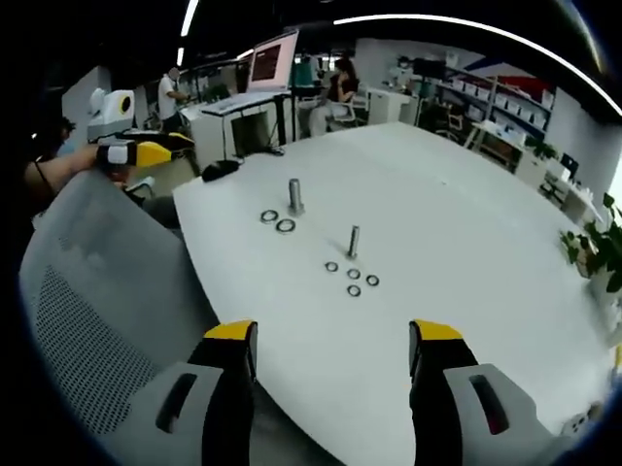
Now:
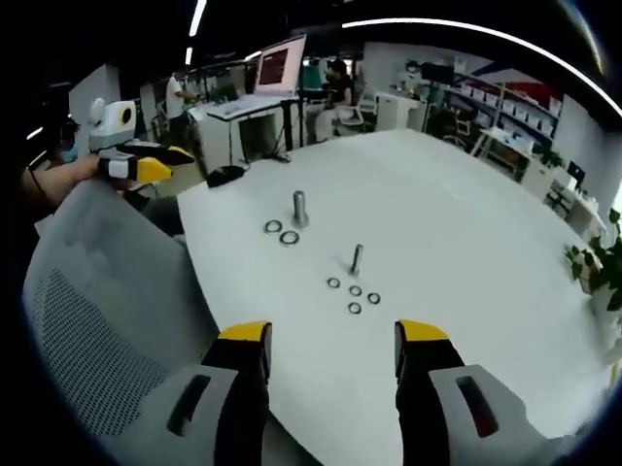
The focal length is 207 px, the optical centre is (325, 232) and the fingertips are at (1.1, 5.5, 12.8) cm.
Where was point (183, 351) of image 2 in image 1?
[181, 347]
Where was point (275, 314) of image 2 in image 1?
[270, 303]
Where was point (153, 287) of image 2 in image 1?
[151, 280]
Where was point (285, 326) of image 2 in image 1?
[282, 314]
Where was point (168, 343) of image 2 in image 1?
[167, 337]
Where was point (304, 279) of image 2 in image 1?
[301, 265]
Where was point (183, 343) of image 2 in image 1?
[181, 338]
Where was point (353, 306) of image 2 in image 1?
[352, 289]
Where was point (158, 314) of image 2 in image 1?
[157, 307]
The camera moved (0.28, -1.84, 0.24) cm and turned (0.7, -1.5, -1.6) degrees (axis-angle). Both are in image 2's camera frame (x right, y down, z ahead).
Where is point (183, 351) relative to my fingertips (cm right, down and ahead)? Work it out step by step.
In image 1: (181, 347)
Lens distortion: too large to triangulate
Depth ≈ 18.7 cm
Right of the camera ≈ -18.7 cm
Down from the camera ≈ 15.7 cm
Offset = (right, down, depth) − fingertips = (-18.7, 15.7, 18.7) − (1.1, 5.5, 12.8) = (-19.8, 10.2, 5.9) cm
Would closing now pinch that exact spot? no
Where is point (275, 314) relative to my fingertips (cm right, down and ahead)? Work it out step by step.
In image 1: (270, 303)
Lens distortion: too large to triangulate
Depth ≈ 25.4 cm
Right of the camera ≈ -6.7 cm
Down from the camera ≈ 10.9 cm
Offset = (right, down, depth) − fingertips = (-6.7, 10.9, 25.4) − (1.1, 5.5, 12.8) = (-7.8, 5.4, 12.6) cm
Would closing now pinch that exact spot? no
